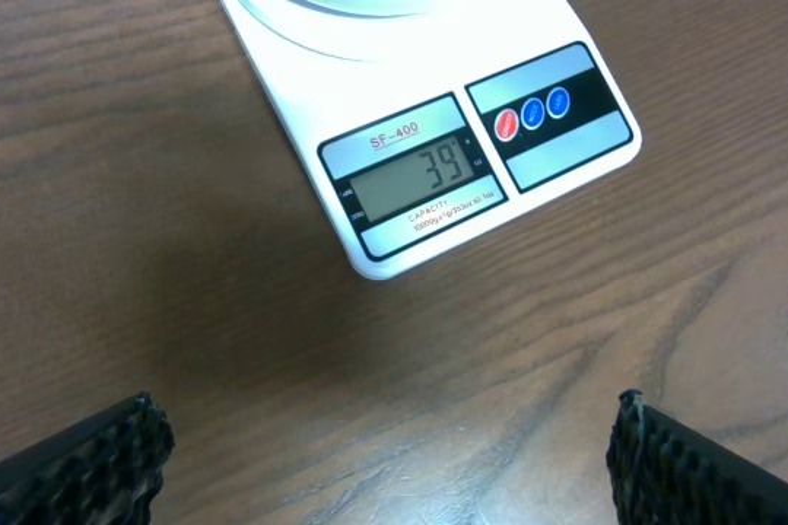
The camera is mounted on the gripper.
(1) To line the hand up with the scale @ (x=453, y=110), how far left or right, and how far up or down? Give it in cm.
Solution: Go 2.7 centimeters right and 4.1 centimeters up.
(2) Ignoring left-right and up-down, how far ahead of the fingers along the gripper's pointing direction is the scale? Give it in cm.
Solution: 14.7 centimeters from the fingertips.
